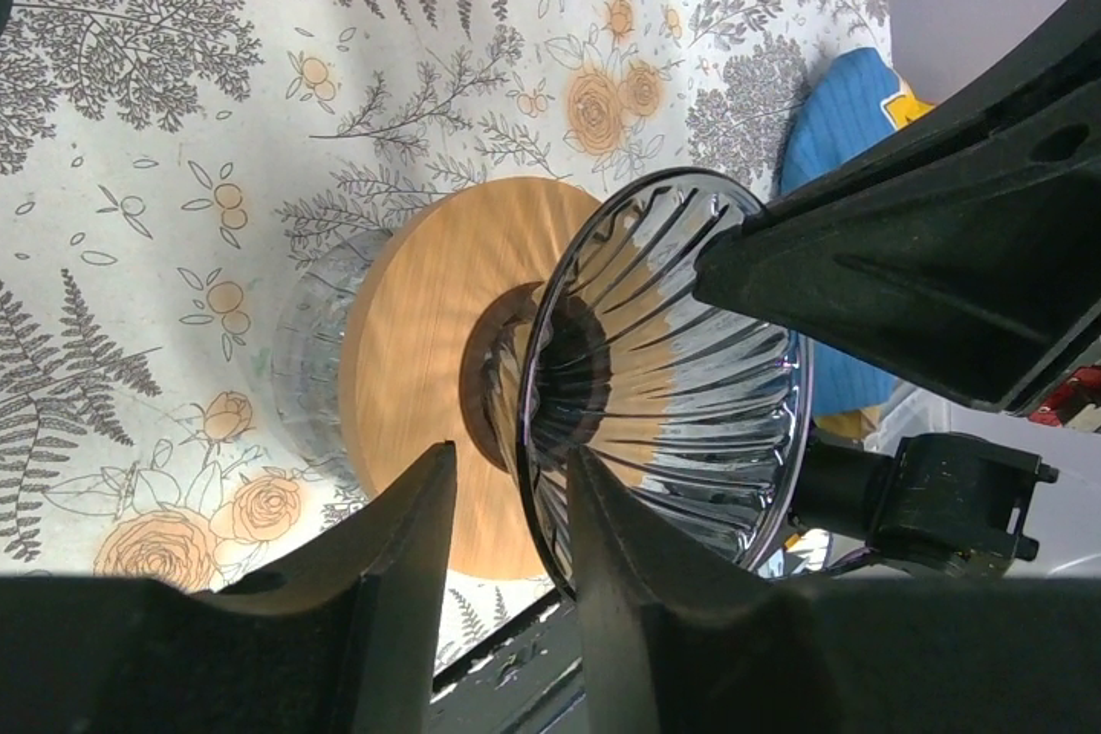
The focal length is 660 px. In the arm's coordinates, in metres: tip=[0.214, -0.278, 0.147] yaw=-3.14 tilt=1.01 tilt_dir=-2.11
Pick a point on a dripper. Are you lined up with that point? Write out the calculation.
Dripper: pixel (679, 367)
Spot straight below the gripper: (290, 403)
Offset right in the image: about 0.081 m
Offset up in the image: about 0.017 m
Image right, in the arm's axes = (cos(yaw), sin(yaw)) = (cos(-3.14), sin(-3.14)) = (-1.000, -0.002)
Image up, in the arm's axes = (-sin(yaw), cos(yaw)) = (0.002, -1.000)
Move = offset right * image right + offset up * image up = 0.081 * (-1.000, -0.002) + 0.017 * (0.002, -1.000) = (-0.081, -0.017) m
Goal = tip + move = (0.214, -0.278) + (-0.081, -0.017) = (0.133, -0.295) m
Length of the move = sqrt((-0.081)^2 + (-0.017)^2) = 0.083 m
Lined up (within 0.02 m)? 0.083 >= 0.02, so no
